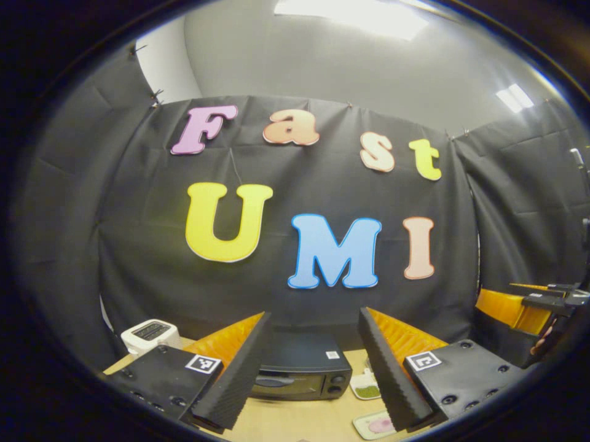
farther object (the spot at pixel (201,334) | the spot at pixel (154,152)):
spot at pixel (154,152)
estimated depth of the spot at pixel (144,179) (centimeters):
71
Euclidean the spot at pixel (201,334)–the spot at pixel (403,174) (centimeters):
124
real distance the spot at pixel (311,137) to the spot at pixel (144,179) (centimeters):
82
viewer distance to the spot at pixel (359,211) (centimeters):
77
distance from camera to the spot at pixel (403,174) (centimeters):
83
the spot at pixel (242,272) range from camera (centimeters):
69
